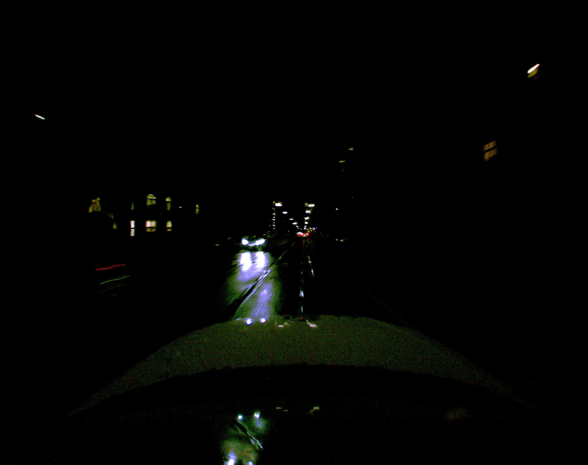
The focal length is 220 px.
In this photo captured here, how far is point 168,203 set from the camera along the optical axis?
32.2m

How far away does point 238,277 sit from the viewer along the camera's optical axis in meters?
7.45

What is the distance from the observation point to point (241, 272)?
843cm

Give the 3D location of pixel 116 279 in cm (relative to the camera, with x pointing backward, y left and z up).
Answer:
(-500, 412, -108)

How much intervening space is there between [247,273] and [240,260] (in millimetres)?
4423

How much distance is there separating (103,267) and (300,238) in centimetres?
5517

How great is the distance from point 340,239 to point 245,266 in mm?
21328

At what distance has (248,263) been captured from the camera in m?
11.1

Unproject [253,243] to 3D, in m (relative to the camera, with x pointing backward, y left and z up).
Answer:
(-20.99, 4.30, -1.16)

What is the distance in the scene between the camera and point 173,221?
108ft

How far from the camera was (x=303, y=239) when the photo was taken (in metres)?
59.6

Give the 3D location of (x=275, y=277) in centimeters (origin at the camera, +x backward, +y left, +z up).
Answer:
(-765, 78, -157)

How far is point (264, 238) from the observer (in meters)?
21.5

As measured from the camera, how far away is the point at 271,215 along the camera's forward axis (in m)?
60.6

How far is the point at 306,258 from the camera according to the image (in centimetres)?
1253
